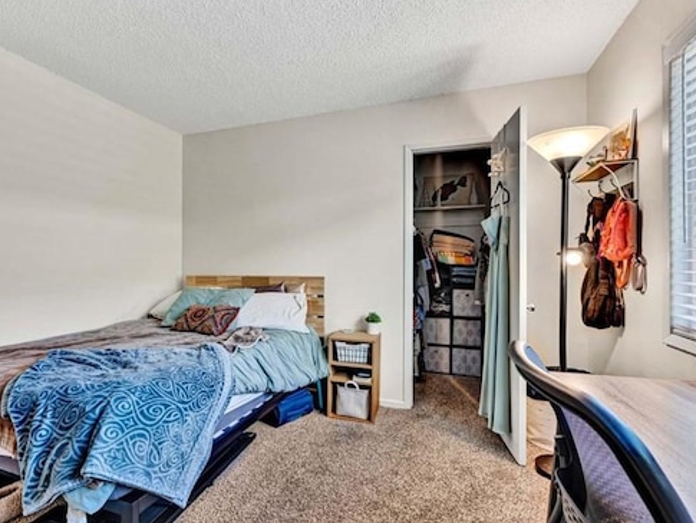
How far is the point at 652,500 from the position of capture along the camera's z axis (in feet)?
1.82

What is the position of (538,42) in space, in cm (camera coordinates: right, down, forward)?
(114, -133, 247)

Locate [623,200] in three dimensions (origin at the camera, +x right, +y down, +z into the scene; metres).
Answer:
(1.38, -0.31, 2.11)

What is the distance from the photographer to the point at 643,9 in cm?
210

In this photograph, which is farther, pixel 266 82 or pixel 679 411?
pixel 266 82

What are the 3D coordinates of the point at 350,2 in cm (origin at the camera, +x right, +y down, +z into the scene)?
(0, -133, 199)

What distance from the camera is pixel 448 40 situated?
94.8 inches

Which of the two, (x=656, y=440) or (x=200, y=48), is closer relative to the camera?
(x=656, y=440)

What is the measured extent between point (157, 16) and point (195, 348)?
1.85 m

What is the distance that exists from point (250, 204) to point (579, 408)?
3.32 metres

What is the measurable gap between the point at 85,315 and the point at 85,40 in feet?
6.14

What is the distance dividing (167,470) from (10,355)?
1.25 meters

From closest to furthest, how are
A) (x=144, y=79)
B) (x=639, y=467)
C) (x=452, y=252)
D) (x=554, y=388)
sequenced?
(x=639, y=467) → (x=554, y=388) → (x=144, y=79) → (x=452, y=252)

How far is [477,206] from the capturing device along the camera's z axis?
414 centimetres

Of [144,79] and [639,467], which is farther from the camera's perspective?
[144,79]

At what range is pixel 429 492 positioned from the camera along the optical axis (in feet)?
6.48

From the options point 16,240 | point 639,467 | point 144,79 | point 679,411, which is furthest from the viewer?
point 144,79

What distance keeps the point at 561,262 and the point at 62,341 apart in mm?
3139

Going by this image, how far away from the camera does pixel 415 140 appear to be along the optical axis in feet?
10.5

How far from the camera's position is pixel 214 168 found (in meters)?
3.68

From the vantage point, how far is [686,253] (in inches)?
69.9

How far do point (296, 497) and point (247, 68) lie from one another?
104 inches

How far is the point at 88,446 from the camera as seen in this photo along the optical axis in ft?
4.16
